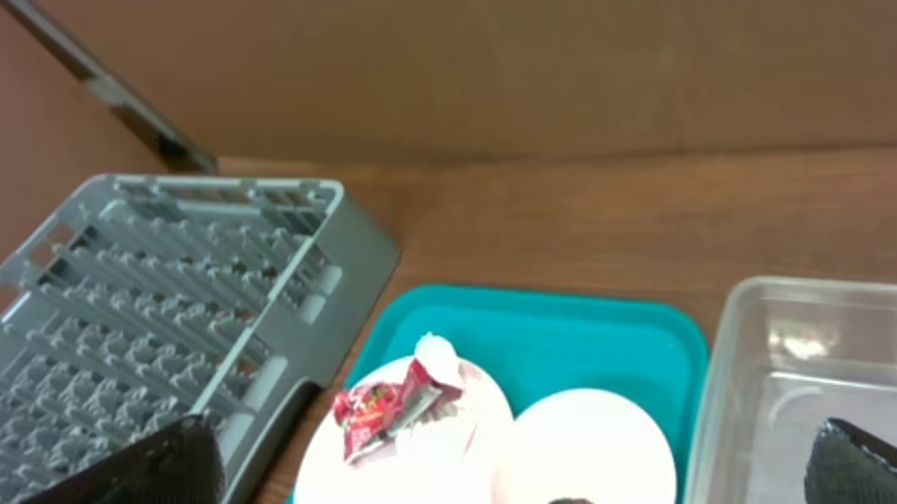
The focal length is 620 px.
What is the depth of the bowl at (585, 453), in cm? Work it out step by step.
Actual size: about 11.5 cm
Edge pixels: (492, 478), (674, 478)
Apparent size = 674 - 492 = 182 px
Depth = focal length * actual size / apparent size = 620 * 11.5 / 182 = 39.2 cm
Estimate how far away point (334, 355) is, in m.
0.574
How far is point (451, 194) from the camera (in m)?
0.693
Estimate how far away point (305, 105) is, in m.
0.729
